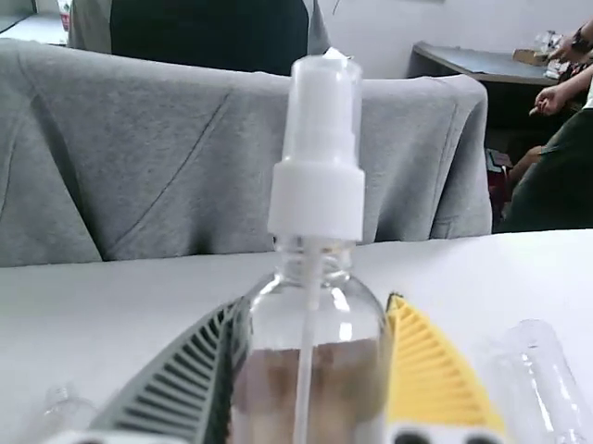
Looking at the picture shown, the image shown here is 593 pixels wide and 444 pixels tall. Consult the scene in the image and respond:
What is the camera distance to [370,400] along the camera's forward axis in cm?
9.7

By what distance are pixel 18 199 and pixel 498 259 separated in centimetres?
50.7

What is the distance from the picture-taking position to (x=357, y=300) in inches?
4.08

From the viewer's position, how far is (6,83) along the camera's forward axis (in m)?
0.330

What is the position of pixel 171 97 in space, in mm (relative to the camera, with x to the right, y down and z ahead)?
(-106, -106, 353)

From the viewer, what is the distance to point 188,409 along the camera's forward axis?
85mm

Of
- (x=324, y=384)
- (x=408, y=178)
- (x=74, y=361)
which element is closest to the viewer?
(x=324, y=384)

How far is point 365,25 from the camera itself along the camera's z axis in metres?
2.254

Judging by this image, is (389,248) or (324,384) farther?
(389,248)

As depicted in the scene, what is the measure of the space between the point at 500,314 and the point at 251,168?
0.285m

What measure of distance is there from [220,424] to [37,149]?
0.360 meters

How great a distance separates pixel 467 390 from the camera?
86mm

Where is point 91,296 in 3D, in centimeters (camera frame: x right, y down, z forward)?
(-18.8, 6.7, 38.3)

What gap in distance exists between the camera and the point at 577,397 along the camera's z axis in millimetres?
334

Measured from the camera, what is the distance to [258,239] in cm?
46.3

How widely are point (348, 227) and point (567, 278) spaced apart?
18.75 inches

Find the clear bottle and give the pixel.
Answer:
[315, 371]

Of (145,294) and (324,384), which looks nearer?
(324,384)
